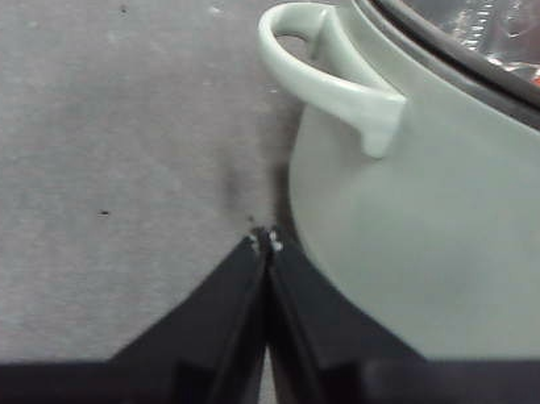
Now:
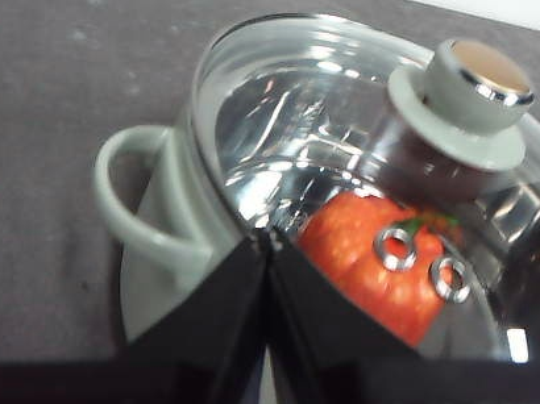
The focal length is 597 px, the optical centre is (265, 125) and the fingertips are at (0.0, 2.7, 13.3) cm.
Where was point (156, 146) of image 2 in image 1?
[319, 22]
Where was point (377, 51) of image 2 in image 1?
out of view
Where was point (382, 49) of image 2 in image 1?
out of view
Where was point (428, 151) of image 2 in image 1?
out of view
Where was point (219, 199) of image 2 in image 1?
[407, 36]
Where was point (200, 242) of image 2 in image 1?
[390, 90]
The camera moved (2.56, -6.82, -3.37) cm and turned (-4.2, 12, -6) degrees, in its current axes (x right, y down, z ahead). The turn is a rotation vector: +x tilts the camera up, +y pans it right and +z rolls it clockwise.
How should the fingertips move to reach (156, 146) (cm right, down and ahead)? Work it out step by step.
In image 1: (319, 22)
Lens distortion: small
With the camera's turn undone = (319, 22) rotated by (4.2, -12, 6) degrees = (207, -24)
Shift in y = -24 - 146 = -170 px
Pixels from centre = -24 - 125 = -149 px
Depth = (focal length * move down - pixels from centre * move ahead) / shift = (597 * (-6.82) - (-149) * (-3.37)) / (-170) = (-4071.54 - 502.13) / (-170) = -4573.67 / (-170) = 26.9 cm
Right of the camera = (x - centre x) * depth / focal length = (156 - 265) * 26.9 / 597 = -4.9 cm
Down from the camera = (y - centre y) * depth / focal length = (146 - 125) * 26.9 / 597 = 0.9 cm
From the fingertips = (right, down, depth) - fingertips = (-4.9, 0.9, 26.9) - (0.0, 2.7, 13.3) = (-4.9, -1.8, 13.6) cm
If I closed now, would that point be between the fingertips? no
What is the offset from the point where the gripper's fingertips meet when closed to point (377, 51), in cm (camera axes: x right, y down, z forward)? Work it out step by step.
In image 1: out of view, so can't triangulate
Depth ~ 37.0 cm
Right of the camera = (x - centre x) * depth / focal length = (377 - 265) * 37.0 / 597 = 6.9 cm
Down from the camera = (y - centre y) * depth / focal length = (51 - 125) * 37.0 / 597 = -4.6 cm
From the fingertips = (right, down, depth) - fingertips = (6.9, -4.6, 37.0) - (0.0, 2.7, 13.3) = (6.9, -7.3, 23.7) cm
If I closed now, would that point be between the fingertips? no
